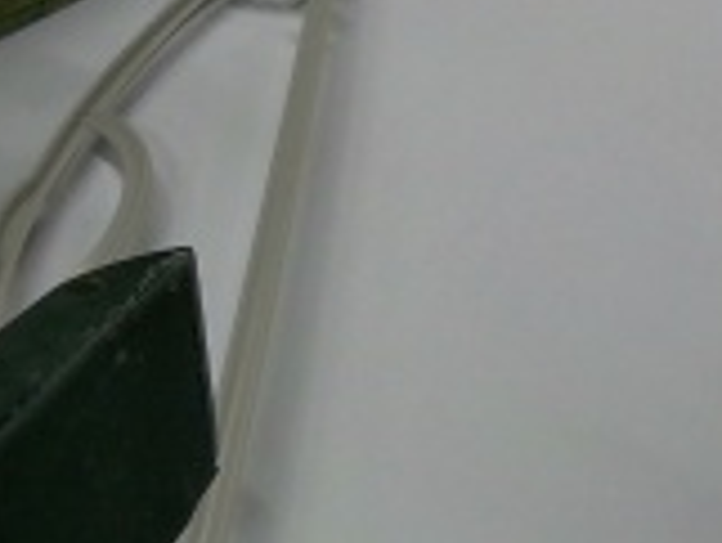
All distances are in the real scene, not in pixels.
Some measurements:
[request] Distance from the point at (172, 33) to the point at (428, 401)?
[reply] 236 mm.
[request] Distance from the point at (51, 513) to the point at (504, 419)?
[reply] 200 mm.
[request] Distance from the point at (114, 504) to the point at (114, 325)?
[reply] 14 mm.
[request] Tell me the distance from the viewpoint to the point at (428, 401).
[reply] 275 mm.
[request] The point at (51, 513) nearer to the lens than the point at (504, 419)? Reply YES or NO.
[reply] YES.
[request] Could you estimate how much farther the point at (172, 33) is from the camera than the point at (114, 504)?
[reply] 357 mm.
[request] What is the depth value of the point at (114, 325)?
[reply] 82 mm.
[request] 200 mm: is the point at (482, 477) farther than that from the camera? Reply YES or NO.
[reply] YES.
